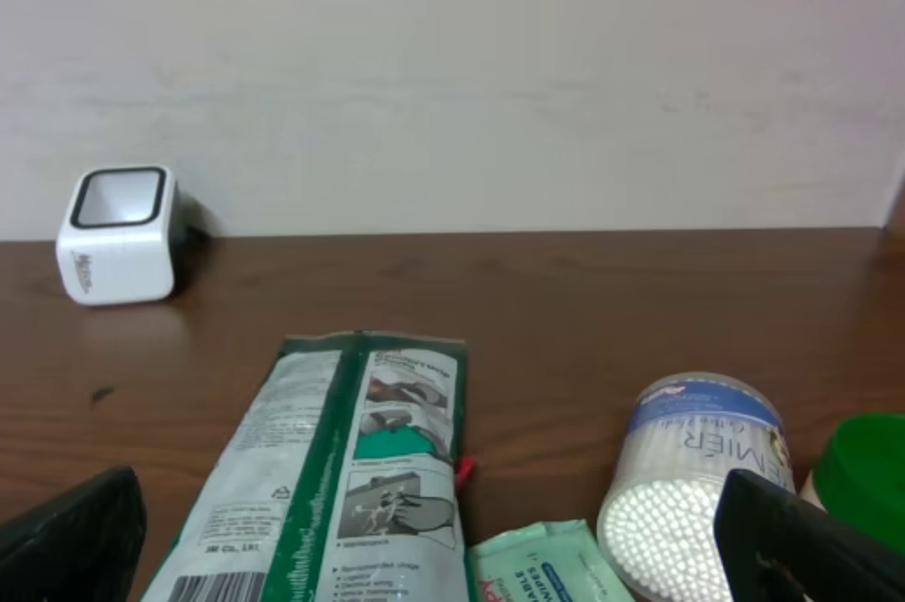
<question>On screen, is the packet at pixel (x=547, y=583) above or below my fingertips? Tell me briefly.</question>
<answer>In the photo, the packet at pixel (x=547, y=583) is below the fingertips.</answer>
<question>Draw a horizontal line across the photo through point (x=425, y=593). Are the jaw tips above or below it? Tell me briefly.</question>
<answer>The jaw tips appear above point (x=425, y=593) in the photo.</answer>
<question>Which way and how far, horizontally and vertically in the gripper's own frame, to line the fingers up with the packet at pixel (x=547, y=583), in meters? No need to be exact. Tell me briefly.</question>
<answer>It's 0.05 meters to the right and 0.14 meters down.</answer>
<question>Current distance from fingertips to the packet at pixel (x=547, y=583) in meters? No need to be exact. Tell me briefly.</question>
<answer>0.18 meters away.</answer>
